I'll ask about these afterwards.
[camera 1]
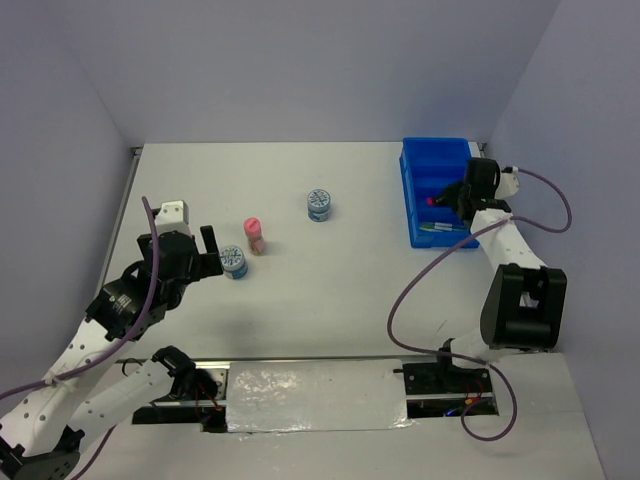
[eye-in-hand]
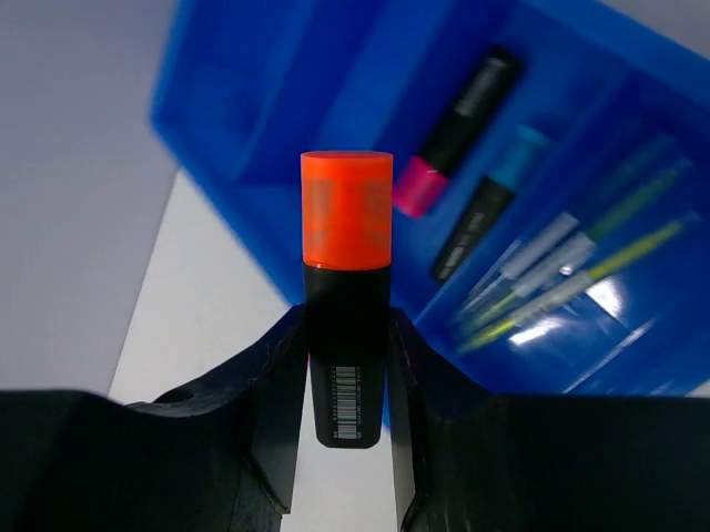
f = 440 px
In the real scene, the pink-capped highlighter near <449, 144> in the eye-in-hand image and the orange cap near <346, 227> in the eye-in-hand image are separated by 15.2 centimetres, point to point.
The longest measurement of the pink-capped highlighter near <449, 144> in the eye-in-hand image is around 10.6 centimetres.
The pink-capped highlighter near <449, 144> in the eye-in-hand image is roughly 2.4 centimetres across.
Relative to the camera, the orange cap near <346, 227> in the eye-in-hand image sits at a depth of 12.1 centimetres.
